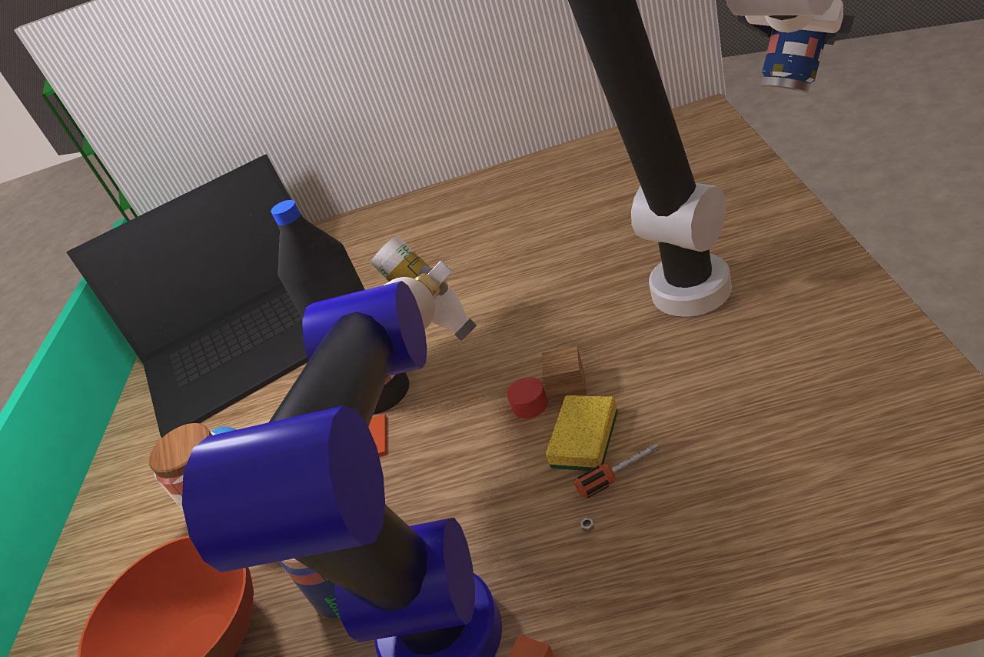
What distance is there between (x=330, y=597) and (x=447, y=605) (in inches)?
7.58

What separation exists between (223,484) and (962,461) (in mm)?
683

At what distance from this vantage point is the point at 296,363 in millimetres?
1192

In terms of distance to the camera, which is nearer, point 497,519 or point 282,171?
point 497,519

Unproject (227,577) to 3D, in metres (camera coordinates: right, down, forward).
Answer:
(-0.301, 0.282, 0.876)

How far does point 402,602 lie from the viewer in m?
0.65

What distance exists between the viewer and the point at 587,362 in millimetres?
1016

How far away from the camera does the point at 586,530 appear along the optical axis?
2.665 ft

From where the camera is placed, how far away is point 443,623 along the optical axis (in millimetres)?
670

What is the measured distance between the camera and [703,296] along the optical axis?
39.45 inches

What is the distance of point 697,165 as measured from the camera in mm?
1317

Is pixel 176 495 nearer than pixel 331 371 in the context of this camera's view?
No

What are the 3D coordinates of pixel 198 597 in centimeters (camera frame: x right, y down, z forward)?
(-33.6, 30.8, 88.4)

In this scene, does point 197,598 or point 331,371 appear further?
point 197,598

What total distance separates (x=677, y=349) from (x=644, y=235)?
0.503 feet

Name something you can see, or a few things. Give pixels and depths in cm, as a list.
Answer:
- sponge (582, 432): 88.9 cm
- block (563, 374): 94.6 cm

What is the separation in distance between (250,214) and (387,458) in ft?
1.88

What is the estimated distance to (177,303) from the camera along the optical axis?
4.331 feet
